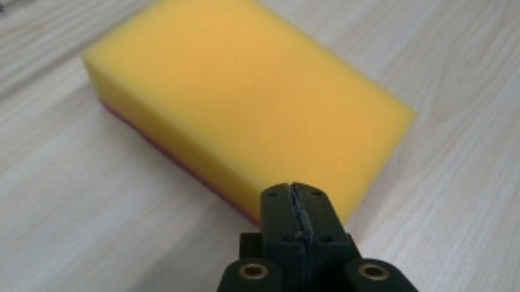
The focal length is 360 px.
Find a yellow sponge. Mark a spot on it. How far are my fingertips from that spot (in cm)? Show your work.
Where the fingertips would meet: at (291, 210), depth: about 11.2 cm
Yellow sponge: at (263, 113), depth: about 13.4 cm
Ahead = object depth - fingertip depth = 13.4 - 11.2 = 2.2 cm
Right of the fingertips: about -0.9 cm
Down from the fingertips: about -3.5 cm
Distance = sqrt(ahead^2 + right^2 + down^2) = sqrt(2.2^2 + (-0.9)^2 + (-3.5)^2) = 4.2 cm
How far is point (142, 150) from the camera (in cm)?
14.7
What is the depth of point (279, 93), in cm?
13.9
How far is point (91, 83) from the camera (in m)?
0.15
